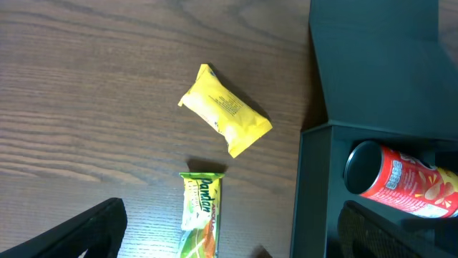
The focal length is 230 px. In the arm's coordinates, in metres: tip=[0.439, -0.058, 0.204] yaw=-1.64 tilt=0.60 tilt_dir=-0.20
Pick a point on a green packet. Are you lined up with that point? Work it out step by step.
Green packet: pixel (202, 183)
Spot straight below the gripper: (215, 179)
Error right in the image ~ -0.016 m
Error up in the image ~ -0.004 m
Image right, in the arm's axes = (cos(yaw), sin(yaw)) = (cos(-1.64), sin(-1.64)) = (-0.069, -0.998)
Image up, in the arm's axes = (-sin(yaw), cos(yaw)) = (0.998, -0.069)
Move = error right * image right + error up * image up = -0.016 * (-0.069, -0.998) + (-0.004) * (0.998, -0.069) = (-0.003, 0.016) m
Target = tip + move = (0.439, -0.058) + (-0.003, 0.016) = (0.436, -0.042) m
Distance to move = sqrt((-0.003)**2 + 0.016**2) = 0.016 m
Lined up (within 0.02 m)? 0.016 < 0.02, so yes
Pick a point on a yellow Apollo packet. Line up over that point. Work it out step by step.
Yellow Apollo packet: pixel (236, 121)
Spot straight below the gripper: (215, 179)
Error right in the image ~ 0.023 m
Error up in the image ~ 0.070 m
Image right, in the arm's axes = (cos(yaw), sin(yaw)) = (cos(-1.64), sin(-1.64)) = (-0.069, -0.998)
Image up, in the arm's axes = (-sin(yaw), cos(yaw)) = (0.998, -0.069)
Move = error right * image right + error up * image up = 0.023 * (-0.069, -0.998) + 0.070 * (0.998, -0.069) = (0.068, -0.028) m
Target = tip + move = (0.439, -0.058) + (0.068, -0.028) = (0.507, -0.086) m
Distance to move = sqrt(0.068**2 + (-0.028)**2) = 0.074 m
Already lined up (within 0.02 m)? 0.074 >= 0.02, so no
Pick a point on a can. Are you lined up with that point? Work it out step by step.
Can: pixel (387, 175)
Spot straight below the gripper: (215, 179)
Error right in the image ~ 0.184 m
Error up in the image ~ 0.007 m
Image right, in the arm's axes = (cos(yaw), sin(yaw)) = (cos(-1.64), sin(-1.64)) = (-0.069, -0.998)
Image up, in the arm's axes = (-sin(yaw), cos(yaw)) = (0.998, -0.069)
Move = error right * image right + error up * image up = 0.184 * (-0.069, -0.998) + 0.007 * (0.998, -0.069) = (-0.006, -0.184) m
Target = tip + move = (0.439, -0.058) + (-0.006, -0.184) = (0.433, -0.242) m
Distance to move = sqrt((-0.006)**2 + (-0.184)**2) = 0.184 m
Lined up (within 0.02 m)? 0.184 >= 0.02, so no
